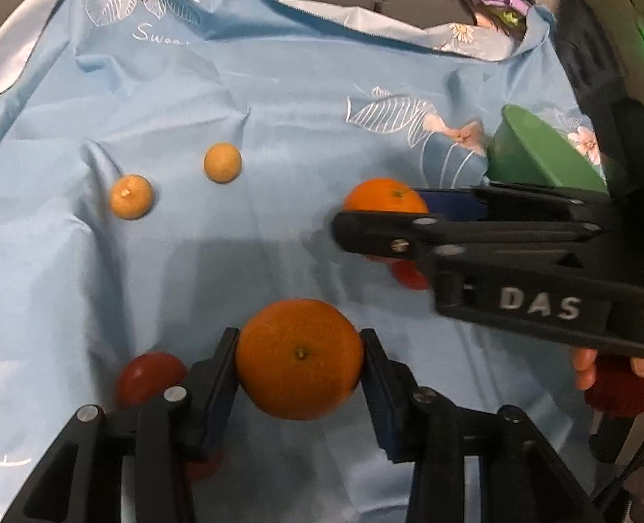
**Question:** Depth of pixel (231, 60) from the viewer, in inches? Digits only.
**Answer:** 11

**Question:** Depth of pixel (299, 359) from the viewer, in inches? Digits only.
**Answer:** 3

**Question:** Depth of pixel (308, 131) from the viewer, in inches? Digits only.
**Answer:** 8

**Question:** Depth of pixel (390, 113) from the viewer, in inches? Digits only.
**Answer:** 10

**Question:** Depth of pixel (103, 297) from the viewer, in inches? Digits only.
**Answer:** 4

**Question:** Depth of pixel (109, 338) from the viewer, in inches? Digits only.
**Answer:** 4

